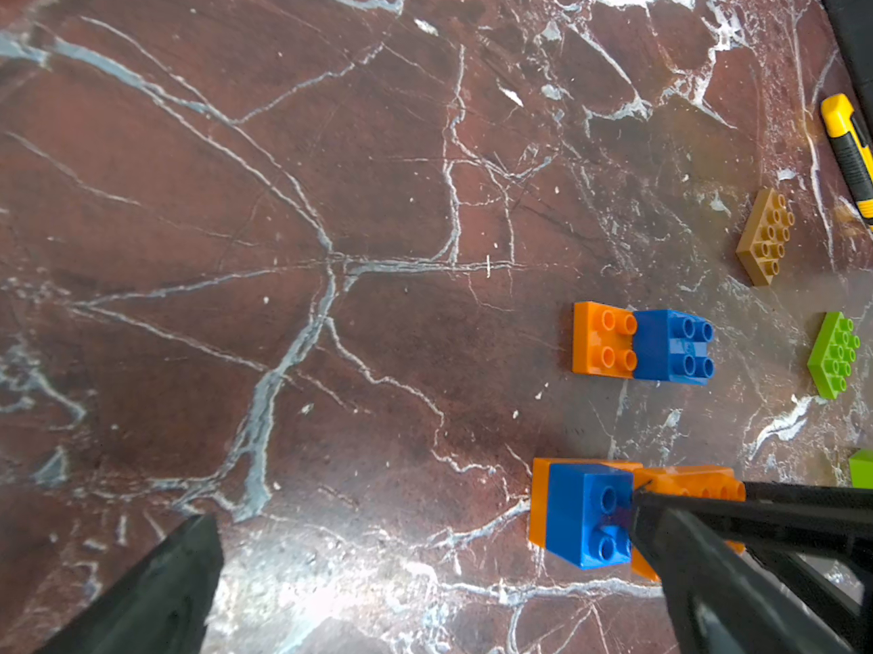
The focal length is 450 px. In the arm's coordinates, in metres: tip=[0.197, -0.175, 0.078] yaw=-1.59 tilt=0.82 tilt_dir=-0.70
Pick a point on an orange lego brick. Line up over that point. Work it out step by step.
Orange lego brick: at (603, 325)
Where the gripper would land: (322, 462)
Gap right in the picture ≈ 0.126 m
Gap up in the picture ≈ 0.044 m
Picture right, in the arm's axes = (cos(yaw), sin(yaw)) = (cos(-1.59), sin(-1.59)) = (-0.019, -1.000)
Picture up, in the arm's axes = (-sin(yaw), cos(yaw)) = (1.000, -0.019)
Move = gap right × picture right + gap up × picture up = 0.126 × (-0.019, -1.000) + 0.044 × (1.000, -0.019) = (0.042, -0.127) m
New position = tip + move = (0.197, -0.175) + (0.042, -0.127) = (0.239, -0.302) m
Length of the move = √(0.042² + (-0.127)²) = 0.134 m
Lined up to begin with (within 0.02 m)? 0.134 ≥ 0.02, so no
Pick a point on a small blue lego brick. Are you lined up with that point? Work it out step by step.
Small blue lego brick: at (670, 339)
Where the gripper would land: (322, 462)
Gap right in the picture ≈ 0.153 m
Gap up in the picture ≈ 0.038 m
Picture right, in the arm's axes = (cos(yaw), sin(yaw)) = (cos(-1.59), sin(-1.59)) = (-0.019, -1.000)
Picture up, in the arm's axes = (-sin(yaw), cos(yaw)) = (1.000, -0.019)
Move = gap right × picture right + gap up × picture up = 0.153 × (-0.019, -1.000) + 0.038 × (1.000, -0.019) = (0.035, -0.154) m
New position = tip + move = (0.197, -0.175) + (0.035, -0.154) = (0.232, -0.329) m
Length of the move = √(0.035² + (-0.154)²) = 0.158 m
Lined up (within 0.02 m)? 0.158 ≥ 0.02, so no
